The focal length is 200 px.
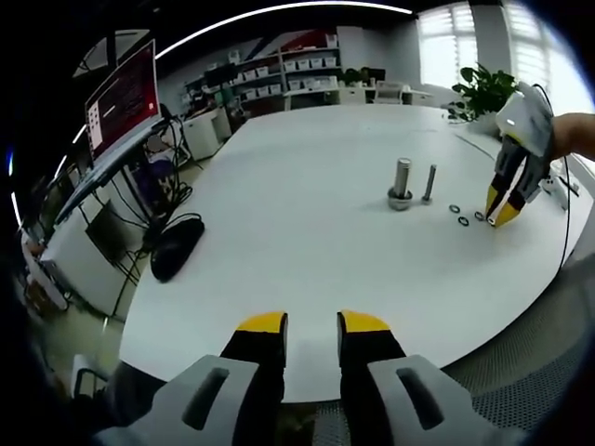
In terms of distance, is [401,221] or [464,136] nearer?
[401,221]

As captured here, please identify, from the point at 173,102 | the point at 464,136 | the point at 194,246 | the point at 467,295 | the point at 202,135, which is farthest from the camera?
the point at 173,102

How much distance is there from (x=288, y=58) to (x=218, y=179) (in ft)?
16.80

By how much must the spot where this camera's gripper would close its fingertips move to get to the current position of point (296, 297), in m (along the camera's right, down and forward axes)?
(-0.009, 0.019, 0.056)

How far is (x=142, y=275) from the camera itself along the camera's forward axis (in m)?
0.23

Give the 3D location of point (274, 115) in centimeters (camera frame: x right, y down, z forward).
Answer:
(-17.7, -58.3, 91.8)

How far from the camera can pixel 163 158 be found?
1591 millimetres

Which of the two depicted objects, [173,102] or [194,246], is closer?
[194,246]

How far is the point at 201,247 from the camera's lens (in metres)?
0.25

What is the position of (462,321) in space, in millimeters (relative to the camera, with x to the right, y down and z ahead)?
(145, 91, 125)

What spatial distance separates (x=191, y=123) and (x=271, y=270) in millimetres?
3709

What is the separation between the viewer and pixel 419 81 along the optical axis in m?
2.84

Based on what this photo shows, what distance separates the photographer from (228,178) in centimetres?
40.1

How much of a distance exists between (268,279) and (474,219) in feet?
0.97

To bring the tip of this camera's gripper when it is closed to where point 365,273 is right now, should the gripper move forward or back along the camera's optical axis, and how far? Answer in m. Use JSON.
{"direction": "forward", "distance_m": 0.064}

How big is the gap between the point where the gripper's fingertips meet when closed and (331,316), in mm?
54

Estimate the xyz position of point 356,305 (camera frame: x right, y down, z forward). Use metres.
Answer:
(0.044, 0.073, 0.166)

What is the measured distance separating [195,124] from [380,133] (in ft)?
11.36

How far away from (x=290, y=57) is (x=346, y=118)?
4754 mm

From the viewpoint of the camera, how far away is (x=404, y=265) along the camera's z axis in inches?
7.36

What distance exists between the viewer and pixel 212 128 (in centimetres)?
304.2

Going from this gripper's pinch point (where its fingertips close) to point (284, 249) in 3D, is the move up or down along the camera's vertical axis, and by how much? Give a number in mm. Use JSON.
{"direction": "up", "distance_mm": 23}

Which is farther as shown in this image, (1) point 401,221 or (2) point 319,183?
(2) point 319,183

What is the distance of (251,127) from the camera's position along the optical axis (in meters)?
0.78

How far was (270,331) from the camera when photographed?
85mm

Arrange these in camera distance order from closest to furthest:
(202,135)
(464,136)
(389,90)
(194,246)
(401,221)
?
(401,221), (194,246), (464,136), (389,90), (202,135)

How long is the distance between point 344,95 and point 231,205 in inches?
112.45
